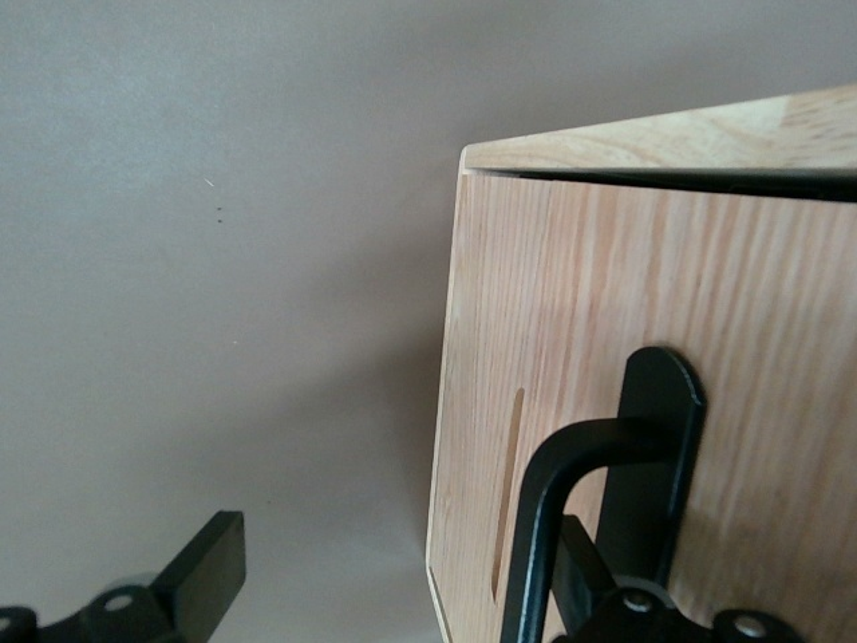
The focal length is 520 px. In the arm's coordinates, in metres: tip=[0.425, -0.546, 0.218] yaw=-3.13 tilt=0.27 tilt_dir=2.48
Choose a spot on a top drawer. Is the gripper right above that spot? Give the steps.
Top drawer: at (668, 335)
Going straight down, the gripper lands at: (346, 308)
Offset right in the image ~ 0.066 m
Offset up in the image ~ 0.059 m, after correcting for the viewing angle (in raw pixels, the point is below the landing spot)
Image right, in the arm's axes = (cos(yaw), sin(yaw)) = (cos(-3.13), sin(-3.13)) = (-1.000, -0.012)
Image up, in the arm's axes = (-sin(yaw), cos(yaw)) = (0.012, -1.000)
Move = offset right * image right + offset up * image up = 0.066 * (-1.000, -0.012) + 0.059 * (0.012, -1.000) = (-0.065, -0.060) m
New position = tip + move = (0.425, -0.546) + (-0.065, -0.060) = (0.360, -0.606) m
Length of the move = sqrt((-0.065)**2 + (-0.060)**2) = 0.088 m
Lined up (within 0.02 m)? 0.088 >= 0.02, so no
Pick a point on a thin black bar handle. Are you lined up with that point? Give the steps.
Thin black bar handle: at (589, 469)
Going straight down, the gripper lands at: (346, 308)
Offset right in the image ~ 0.042 m
Offset up in the image ~ 0.030 m, after correcting for the viewing angle (in raw pixels, the point is below the landing spot)
Image right, in the arm's axes = (cos(yaw), sin(yaw)) = (cos(-3.13), sin(-3.13)) = (-1.000, -0.012)
Image up, in the arm's axes = (-sin(yaw), cos(yaw)) = (0.012, -1.000)
Move = offset right * image right + offset up * image up = 0.042 * (-1.000, -0.012) + 0.030 * (0.012, -1.000) = (-0.042, -0.031) m
New position = tip + move = (0.425, -0.546) + (-0.042, -0.031) = (0.383, -0.577) m
Length of the move = sqrt((-0.042)**2 + (-0.031)**2) = 0.052 m
Lined up (within 0.02 m)? 0.052 >= 0.02, so no
